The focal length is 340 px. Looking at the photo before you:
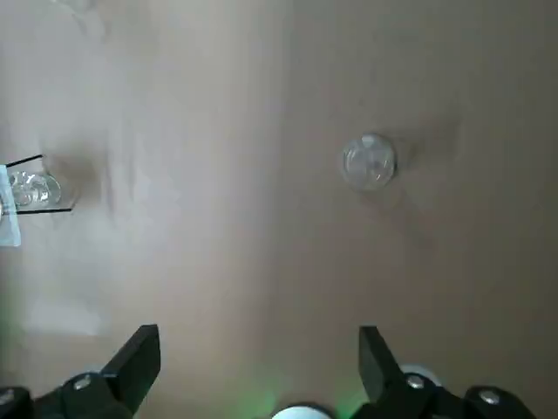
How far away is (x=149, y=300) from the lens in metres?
0.658

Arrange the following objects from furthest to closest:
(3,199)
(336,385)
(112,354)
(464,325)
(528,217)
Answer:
(112,354) > (336,385) > (464,325) > (528,217) > (3,199)

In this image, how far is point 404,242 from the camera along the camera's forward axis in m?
0.572

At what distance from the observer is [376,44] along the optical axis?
0.516 meters

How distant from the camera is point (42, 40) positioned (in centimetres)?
58.0

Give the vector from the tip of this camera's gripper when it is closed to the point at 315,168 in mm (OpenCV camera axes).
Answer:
(67, -125, 411)

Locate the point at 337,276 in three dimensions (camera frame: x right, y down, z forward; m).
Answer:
(0.102, 0.116, 0.599)

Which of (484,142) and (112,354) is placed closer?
(484,142)

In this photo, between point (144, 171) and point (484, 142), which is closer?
point (484, 142)

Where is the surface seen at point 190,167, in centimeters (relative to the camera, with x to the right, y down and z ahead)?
(-15.8, -7.7, 59.3)

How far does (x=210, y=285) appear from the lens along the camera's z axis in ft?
2.082

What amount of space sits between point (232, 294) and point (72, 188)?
1.182 feet

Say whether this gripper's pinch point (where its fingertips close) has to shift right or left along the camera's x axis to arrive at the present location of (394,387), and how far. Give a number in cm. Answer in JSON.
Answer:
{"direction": "right", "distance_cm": 4.1}

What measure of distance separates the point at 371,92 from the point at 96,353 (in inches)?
28.98

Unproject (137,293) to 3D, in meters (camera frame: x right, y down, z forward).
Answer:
(-0.280, 0.162, 0.658)

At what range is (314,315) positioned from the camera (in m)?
0.620

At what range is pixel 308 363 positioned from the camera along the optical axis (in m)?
0.642

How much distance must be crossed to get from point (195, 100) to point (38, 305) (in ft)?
1.759

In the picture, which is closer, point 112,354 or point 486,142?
point 486,142

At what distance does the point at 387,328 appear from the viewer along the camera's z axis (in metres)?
0.607

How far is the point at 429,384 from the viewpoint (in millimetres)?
94

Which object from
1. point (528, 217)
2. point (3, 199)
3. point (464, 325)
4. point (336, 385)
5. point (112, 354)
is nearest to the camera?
point (3, 199)

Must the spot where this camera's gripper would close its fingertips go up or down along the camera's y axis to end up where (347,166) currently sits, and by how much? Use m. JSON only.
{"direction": "up", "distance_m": 0.128}

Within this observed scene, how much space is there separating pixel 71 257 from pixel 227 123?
1.352 feet

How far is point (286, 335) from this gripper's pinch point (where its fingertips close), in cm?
51.4

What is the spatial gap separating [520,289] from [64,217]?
0.830m

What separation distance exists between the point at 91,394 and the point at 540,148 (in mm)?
638
